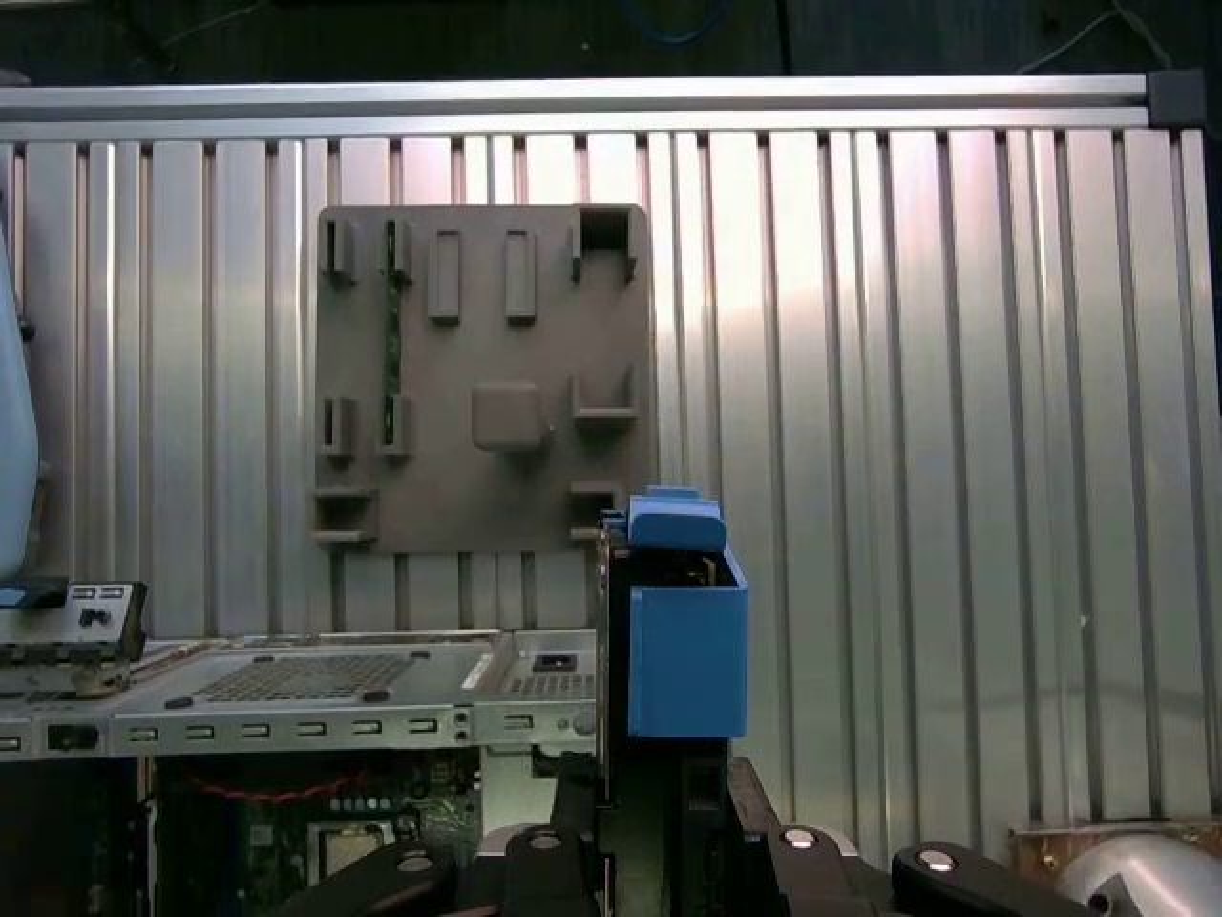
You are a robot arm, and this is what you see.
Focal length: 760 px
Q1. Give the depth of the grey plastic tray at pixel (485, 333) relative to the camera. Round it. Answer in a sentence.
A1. The image puts the grey plastic tray at pixel (485, 333) at a depth of 0.47 m.

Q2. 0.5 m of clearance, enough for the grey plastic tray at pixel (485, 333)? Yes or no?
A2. yes

